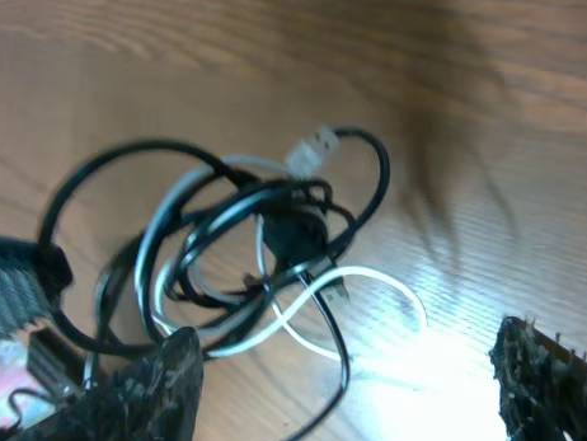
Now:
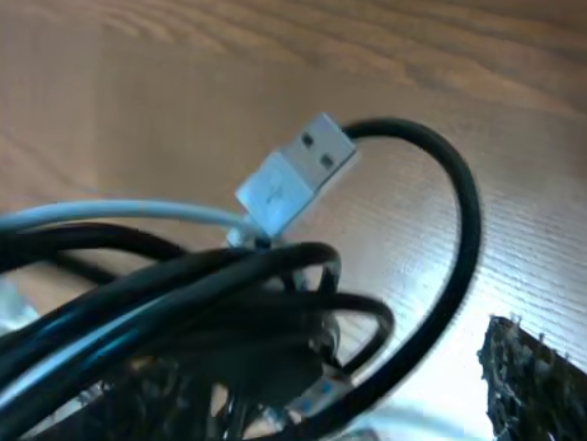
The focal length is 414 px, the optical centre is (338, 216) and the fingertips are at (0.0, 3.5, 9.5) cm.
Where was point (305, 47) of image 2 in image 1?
[270, 64]
